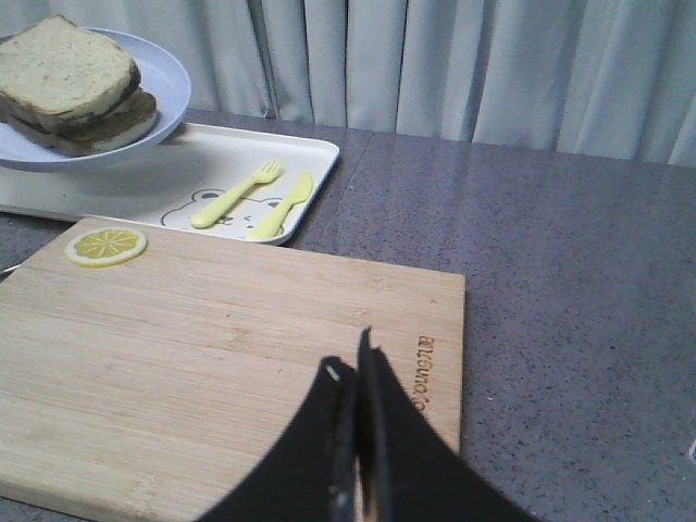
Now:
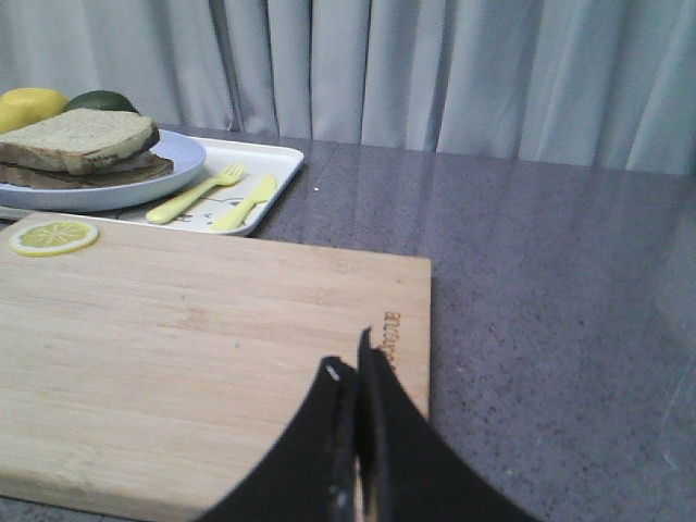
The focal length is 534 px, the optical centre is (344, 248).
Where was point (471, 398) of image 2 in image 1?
[500, 430]
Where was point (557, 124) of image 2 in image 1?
[599, 116]
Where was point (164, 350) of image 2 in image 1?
[213, 374]
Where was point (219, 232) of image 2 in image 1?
[258, 240]
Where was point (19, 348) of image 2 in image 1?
[82, 369]
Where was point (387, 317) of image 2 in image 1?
[421, 341]
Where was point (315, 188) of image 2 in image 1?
[351, 186]
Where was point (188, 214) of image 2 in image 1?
[229, 217]
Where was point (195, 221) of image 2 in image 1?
[236, 224]
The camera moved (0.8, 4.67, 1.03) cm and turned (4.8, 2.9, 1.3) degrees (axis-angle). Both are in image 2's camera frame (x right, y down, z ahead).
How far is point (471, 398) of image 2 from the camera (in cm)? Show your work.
Match in image 1: (500, 430)
Lens distortion: small
With the camera's turn undone = (500, 430) rotated by (-4.8, -2.9, -1.3) degrees = (480, 475)
Shift in y = 475 - 398 = 77 px
Pixels from centre = 475 - 248 = 227 px
Depth = (focal length * move down - pixels from centre * move ahead) / shift = (534 * 4.67 - 227 * 1.03) / 77 = (2493.78 - 233.81) / 77 = 2259.97 / 77 = 29.4 cm
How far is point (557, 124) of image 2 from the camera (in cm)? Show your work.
Match in image 1: (599, 116)
Lens distortion: small
With the camera's turn undone = (599, 116) rotated by (-4.8, -2.9, -1.3) degrees = (560, 160)
Shift in y = 160 - 124 = 36 px
Pixels from centre = 160 - 248 = -88 px
Depth = (focal length * move down - pixels from centre * move ahead) / shift = (534 * 4.67 - (-88) * 1.03) / 36 = (2493.78 - (-90.64)) / 36 = 2584.42 / 36 = 71.8 cm
